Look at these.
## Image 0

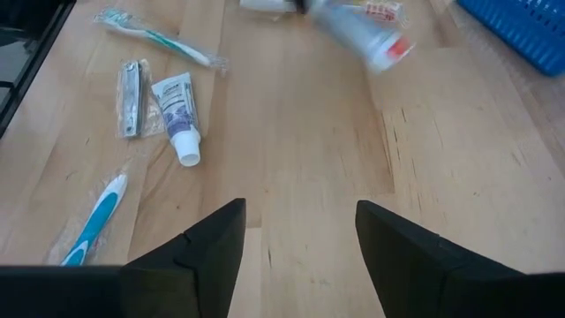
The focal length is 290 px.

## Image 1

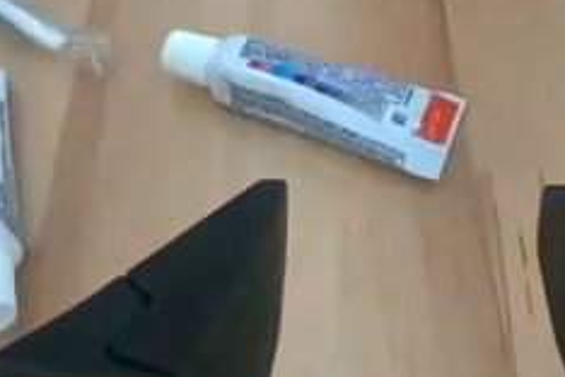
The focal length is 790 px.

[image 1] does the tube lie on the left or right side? right
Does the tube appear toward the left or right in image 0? left
